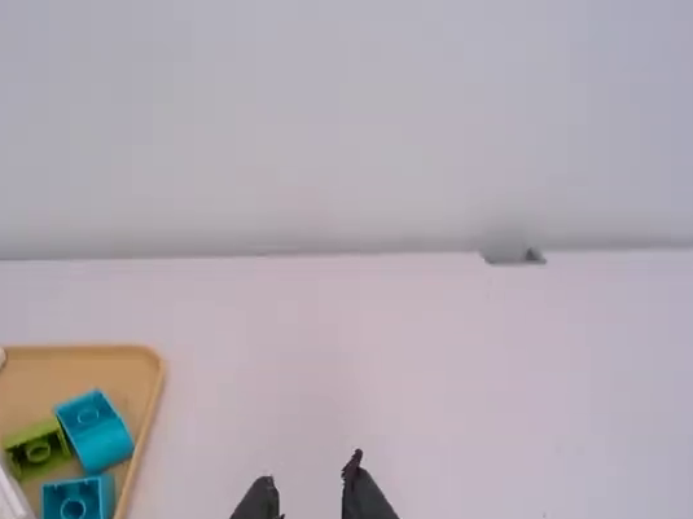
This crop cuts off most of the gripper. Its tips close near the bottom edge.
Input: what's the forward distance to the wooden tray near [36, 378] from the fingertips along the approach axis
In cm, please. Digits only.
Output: 25.7
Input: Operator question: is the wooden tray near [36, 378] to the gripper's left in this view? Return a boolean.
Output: true
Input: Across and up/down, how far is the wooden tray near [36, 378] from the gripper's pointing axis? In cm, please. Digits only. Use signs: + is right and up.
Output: [-21.0, -14.2]
